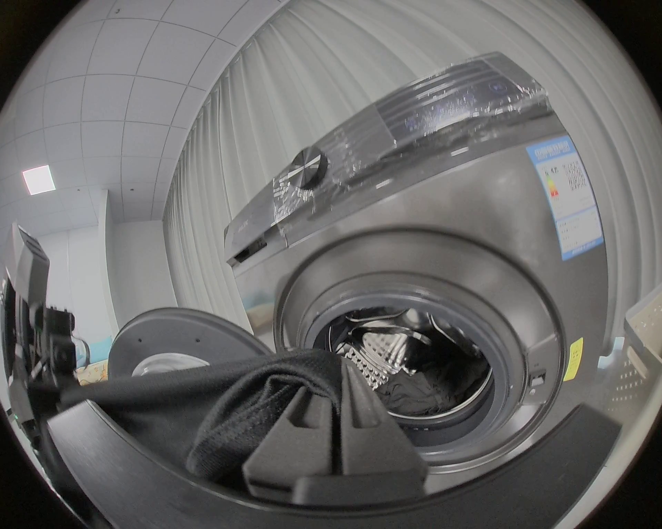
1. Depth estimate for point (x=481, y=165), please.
About 11.9 cm.
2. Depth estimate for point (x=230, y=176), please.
About 106.8 cm.
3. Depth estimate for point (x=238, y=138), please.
About 99.8 cm.
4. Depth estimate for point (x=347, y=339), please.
About 58.2 cm.
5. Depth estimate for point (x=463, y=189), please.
About 13.3 cm.
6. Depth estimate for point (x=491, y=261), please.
About 13.2 cm.
